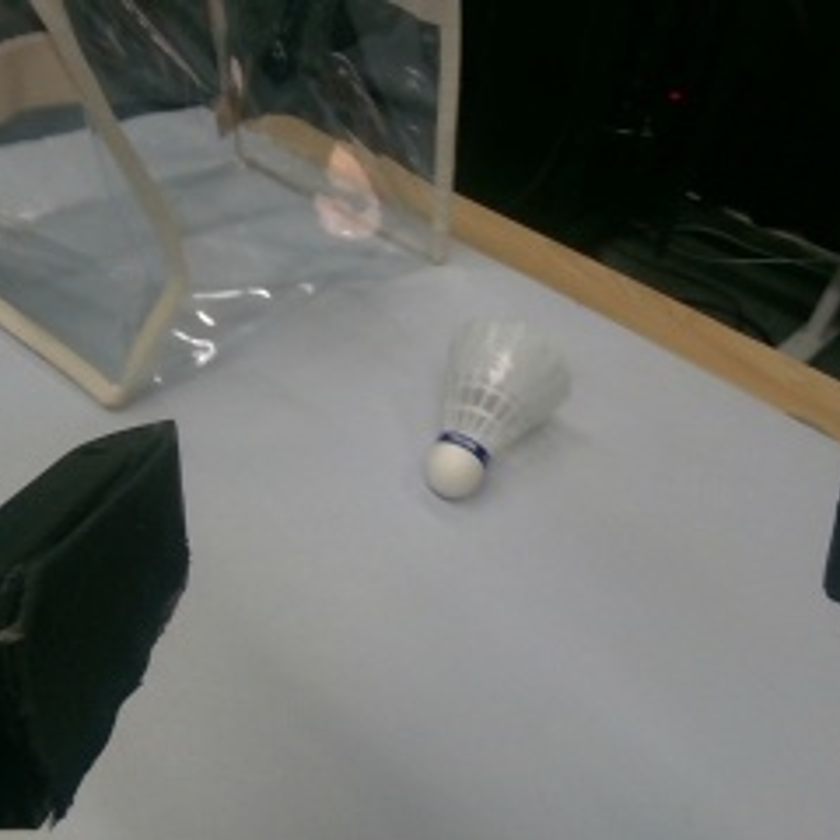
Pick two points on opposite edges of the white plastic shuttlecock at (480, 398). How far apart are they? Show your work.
Actual span ≈ 7.1 cm
Edges: (431, 448), (540, 339)
Span in the image = √((540 − 431)² + (448 − 339)²) = 154 px
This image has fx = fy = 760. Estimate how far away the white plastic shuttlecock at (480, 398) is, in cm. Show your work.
Distance = focal length × actual span / span in the image = 760 × 7.1 / 154 = 35.0 cm
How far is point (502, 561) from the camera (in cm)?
31.6
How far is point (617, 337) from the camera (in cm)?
45.9
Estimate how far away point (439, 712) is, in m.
0.261
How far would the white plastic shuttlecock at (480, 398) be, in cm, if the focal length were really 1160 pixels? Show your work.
Distance = focal length × actual span / span in the image = 1160 × 7.1 / 154 = 53.5 cm
